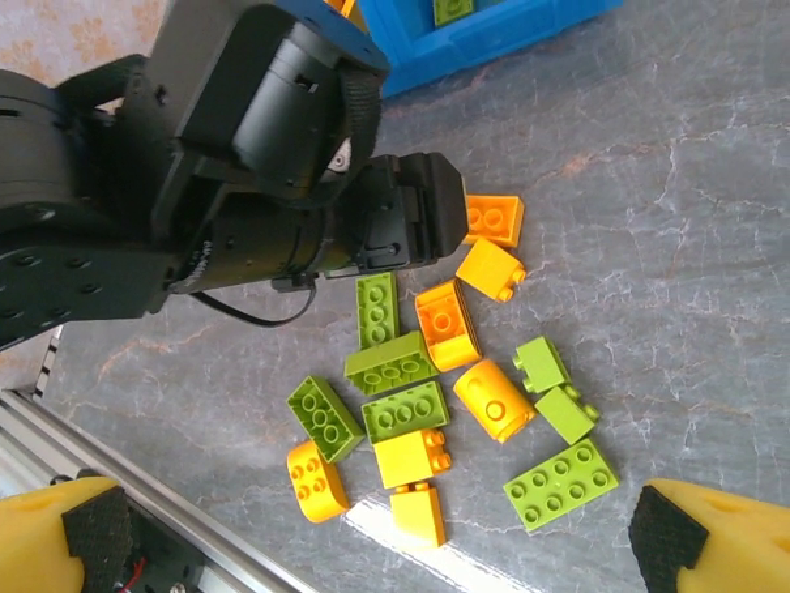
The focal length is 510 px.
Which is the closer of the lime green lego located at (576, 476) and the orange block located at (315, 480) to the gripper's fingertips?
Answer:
The lime green lego
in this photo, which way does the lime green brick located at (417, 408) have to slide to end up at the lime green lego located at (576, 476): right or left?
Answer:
Right
